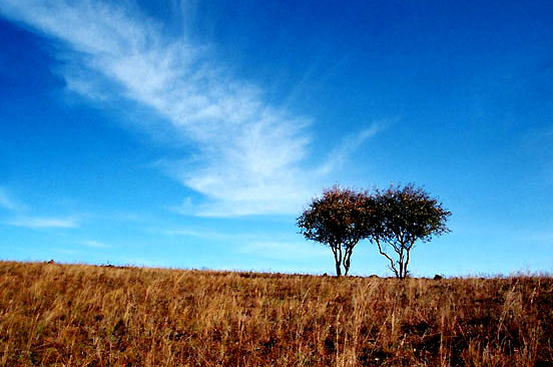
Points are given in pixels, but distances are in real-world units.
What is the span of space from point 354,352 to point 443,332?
8.98ft

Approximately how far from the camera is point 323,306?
11.6 meters

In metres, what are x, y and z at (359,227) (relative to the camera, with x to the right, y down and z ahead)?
(9.64, 5.11, 40.64)

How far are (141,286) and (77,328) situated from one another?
208 inches

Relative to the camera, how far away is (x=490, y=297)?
11470mm

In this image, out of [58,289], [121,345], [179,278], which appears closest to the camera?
[121,345]

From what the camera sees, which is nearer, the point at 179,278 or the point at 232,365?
the point at 232,365

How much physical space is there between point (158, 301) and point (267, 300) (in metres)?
4.08

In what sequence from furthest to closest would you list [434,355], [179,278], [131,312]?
[179,278] > [131,312] > [434,355]

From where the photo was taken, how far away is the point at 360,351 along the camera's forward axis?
814cm

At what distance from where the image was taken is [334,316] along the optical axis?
1064cm

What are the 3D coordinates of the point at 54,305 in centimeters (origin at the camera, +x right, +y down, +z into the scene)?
(-757, 418, 1235)

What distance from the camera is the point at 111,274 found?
18.2 m

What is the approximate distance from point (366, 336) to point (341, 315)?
2057mm

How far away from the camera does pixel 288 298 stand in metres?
13.7

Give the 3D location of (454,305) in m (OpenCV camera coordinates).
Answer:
(5.17, 3.54, 10.10)

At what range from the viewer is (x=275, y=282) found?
17.7 m

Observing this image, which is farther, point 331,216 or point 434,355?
point 331,216

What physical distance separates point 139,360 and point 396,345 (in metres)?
6.12

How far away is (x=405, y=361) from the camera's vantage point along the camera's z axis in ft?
24.9

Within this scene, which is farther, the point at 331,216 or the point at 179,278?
the point at 331,216

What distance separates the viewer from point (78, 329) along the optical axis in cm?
1048

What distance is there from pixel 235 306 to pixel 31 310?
21.9ft
